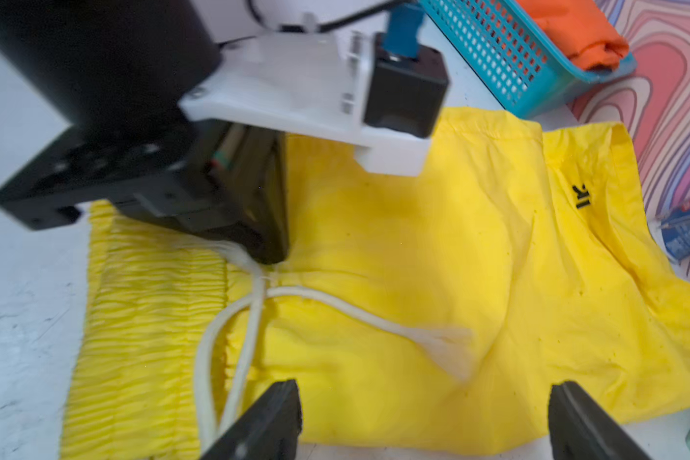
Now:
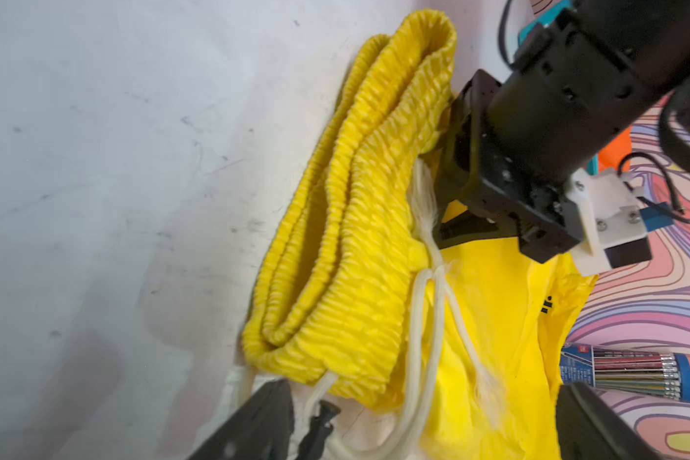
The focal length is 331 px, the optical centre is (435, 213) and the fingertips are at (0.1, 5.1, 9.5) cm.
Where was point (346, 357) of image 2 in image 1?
[139, 440]
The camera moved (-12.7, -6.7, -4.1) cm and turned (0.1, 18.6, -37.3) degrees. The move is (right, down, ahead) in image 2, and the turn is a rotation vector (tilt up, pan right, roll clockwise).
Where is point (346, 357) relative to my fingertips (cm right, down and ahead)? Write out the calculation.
Match in image 1: (139, 440)
Lens distortion: small
Without the rotation = (139, 440) rotated by (-0.1, -18.6, 37.3) degrees = (-305, 167)
Shift in x = -305 - 346 = -651 px
Pixels from centre = -305 - 435 = -740 px
Depth = (focal length · move right - pixels from centre · move ahead) / shift = (331 · (-12.7) - (-740) · (-4.1)) / (-651) = (-4203.7 - 3034) / (-651) = -7237.7 / (-651) = 11.1 cm
Right of the camera ≈ -3.0 cm
Down from the camera ≈ 4.5 cm
From the fingertips = (right, down, depth) - fingertips = (-3.0, 4.5, 11.1) - (0.1, 5.1, 9.5) = (-3.1, -0.6, 1.6) cm
Between the fingers? no
